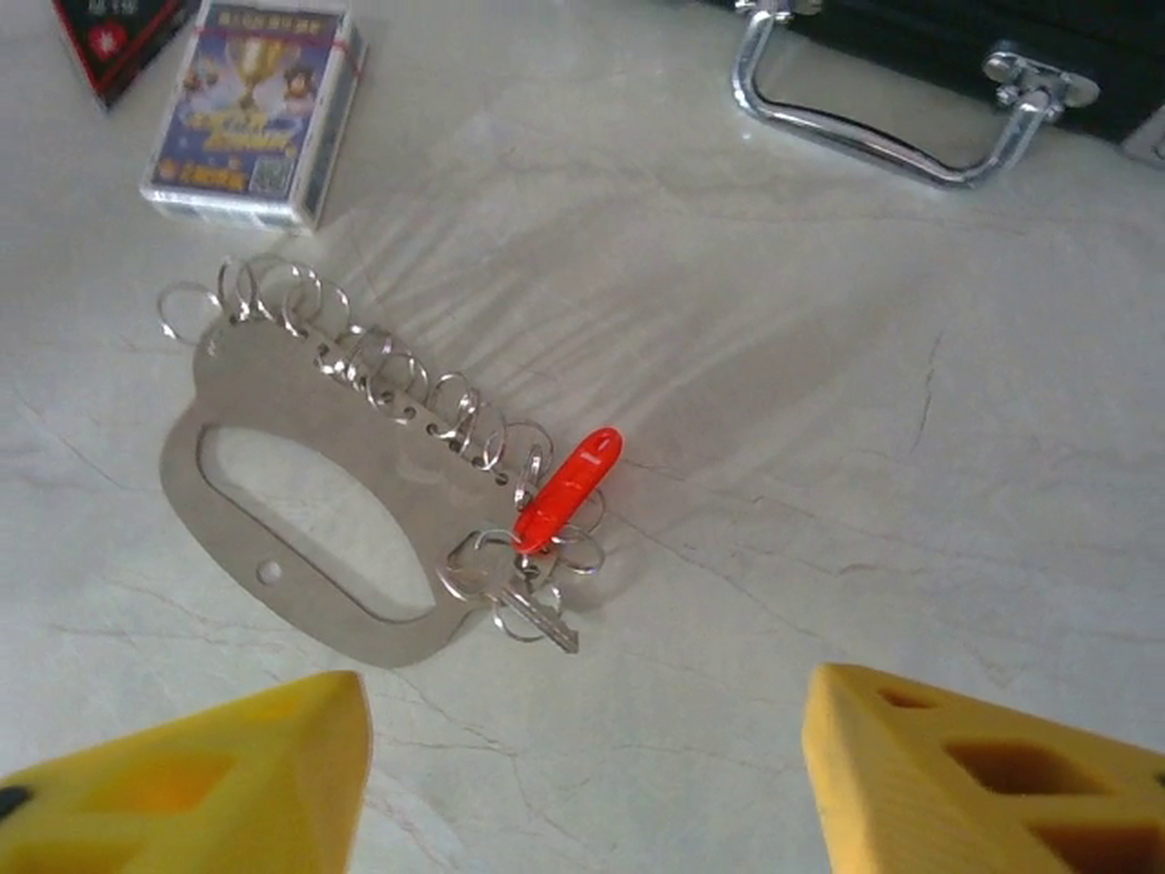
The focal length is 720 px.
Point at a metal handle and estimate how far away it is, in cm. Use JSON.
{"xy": [860, 135], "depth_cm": 25.7}
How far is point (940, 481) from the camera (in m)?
0.23
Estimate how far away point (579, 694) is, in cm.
22.4
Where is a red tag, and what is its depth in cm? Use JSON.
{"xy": [567, 488], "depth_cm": 22.0}
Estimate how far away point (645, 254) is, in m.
0.26
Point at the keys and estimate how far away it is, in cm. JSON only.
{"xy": [541, 614], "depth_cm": 23.0}
